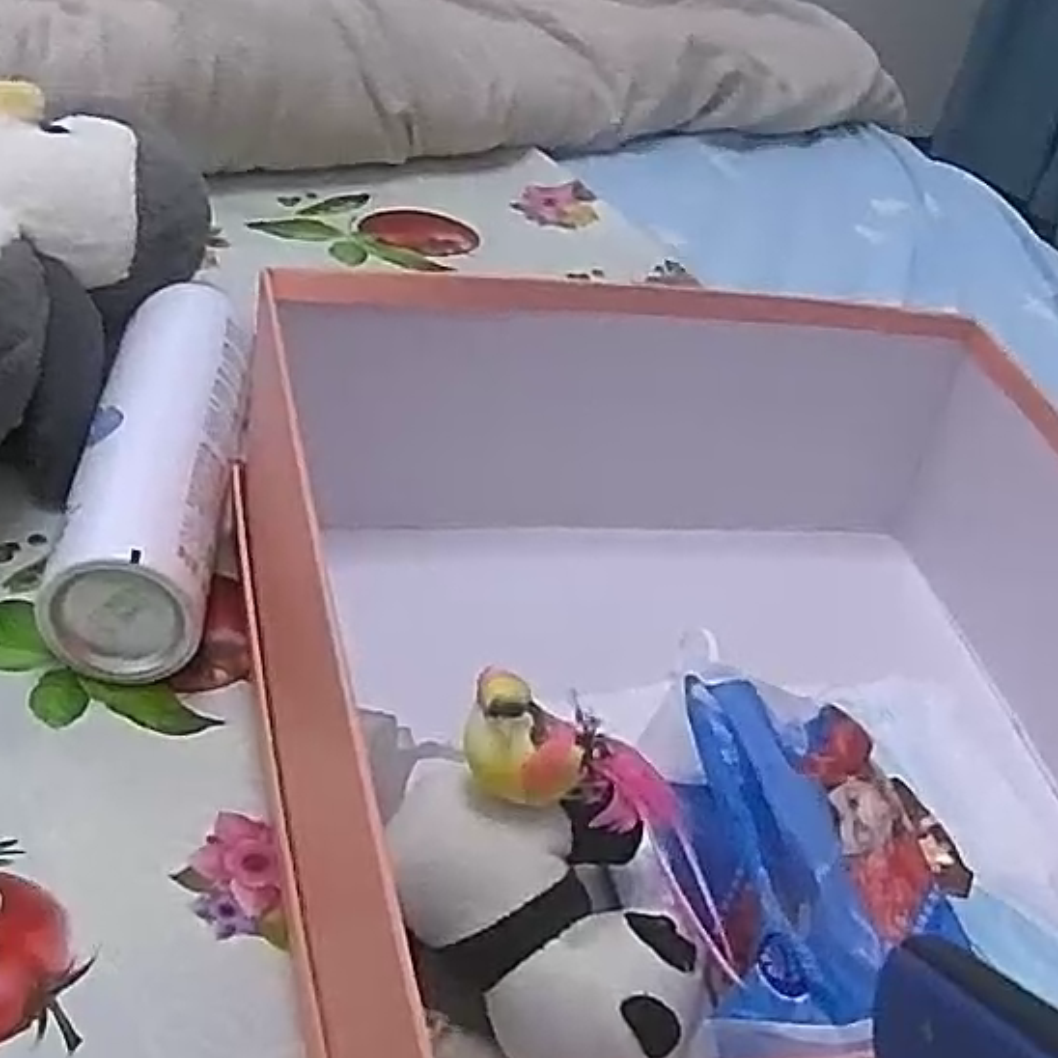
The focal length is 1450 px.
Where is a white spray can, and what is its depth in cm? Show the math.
Position in the image: (149, 483)
Opposite edges: (78, 466), (225, 497)
Apparent size = √((225 - 78)² + (497 - 466)²) = 150 px
Real size ≈ 5.6 cm
Distance from the camera = focal length · real size / apparent size = 1450 · 5.6 / 150 = 54.1 cm
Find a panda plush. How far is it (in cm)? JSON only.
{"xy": [574, 946], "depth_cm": 37.7}
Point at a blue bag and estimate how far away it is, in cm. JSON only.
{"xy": [825, 850], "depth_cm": 38.3}
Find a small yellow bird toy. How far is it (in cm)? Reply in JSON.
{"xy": [520, 734], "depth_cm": 38.4}
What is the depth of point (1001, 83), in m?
2.370
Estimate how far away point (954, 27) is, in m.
2.323
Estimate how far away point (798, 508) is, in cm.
62.7
